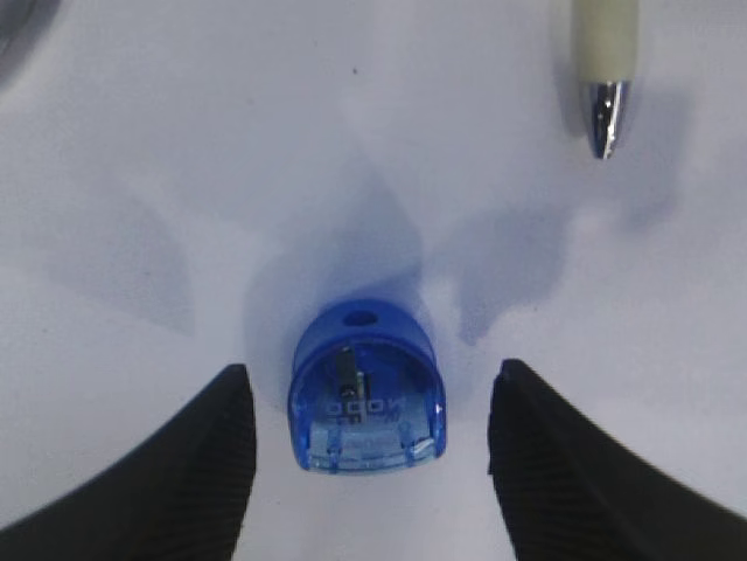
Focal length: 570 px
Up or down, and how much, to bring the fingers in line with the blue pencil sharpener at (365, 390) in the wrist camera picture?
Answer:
Looks like 0.2 in down.
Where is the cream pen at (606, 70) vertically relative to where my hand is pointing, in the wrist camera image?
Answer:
2.4 in up in the tool frame.
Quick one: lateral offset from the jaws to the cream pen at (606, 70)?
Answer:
Roughly 1.9 in right for the cream pen at (606, 70).
